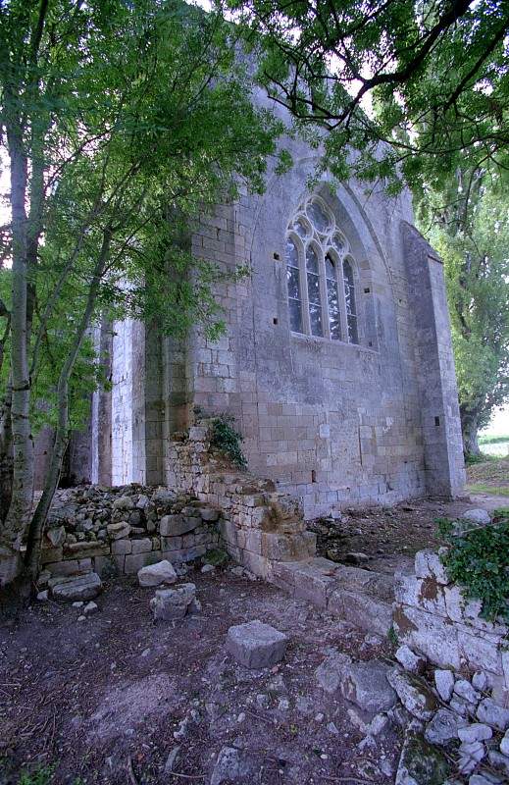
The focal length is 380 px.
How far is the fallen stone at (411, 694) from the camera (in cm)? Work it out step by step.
Edges: (387, 671), (433, 714)
Physical size ≈ 35.9 cm
Apparent size = √((433 - 387)² + (714 - 671)²) = 63 px
Distance from the camera = focal length · physical size / apparent size = 380 · 35.9 / 63 = 216.5 cm
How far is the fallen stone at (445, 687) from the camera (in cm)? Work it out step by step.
Edges: (444, 669), (444, 702)
Physical size ≈ 18.8 cm
Apparent size = 702 - 669 = 33 px
Distance from the camera = focal length · physical size / apparent size = 380 · 18.8 / 33 = 216.5 cm
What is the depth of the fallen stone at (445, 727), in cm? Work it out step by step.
Edges: (453, 712), (434, 744)
Physical size ≈ 20.0 cm
Apparent size = √((453 - 434)² + (744 - 712)²) = 37 px
Distance from the camera = focal length · physical size / apparent size = 380 · 20.0 / 37 = 205.4 cm
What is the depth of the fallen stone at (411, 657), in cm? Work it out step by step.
Edges: (396, 650), (422, 670)
Physical size ≈ 21.4 cm
Apparent size = √((422 - 396)² + (670 - 650)²) = 33 px
Distance from the camera = focal length · physical size / apparent size = 380 · 21.4 / 33 = 246.4 cm
